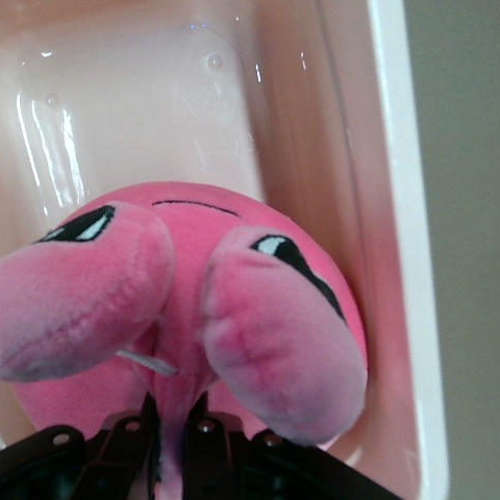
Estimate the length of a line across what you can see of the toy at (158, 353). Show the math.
Real size ≈ 12.7 cm
Opposite edges: (38, 429), (323, 251)
Size in the image = √((323 − 38)² + (429 − 251)²) = 336 px
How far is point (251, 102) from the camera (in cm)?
27.0
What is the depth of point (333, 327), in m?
0.10
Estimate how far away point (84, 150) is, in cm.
27.6
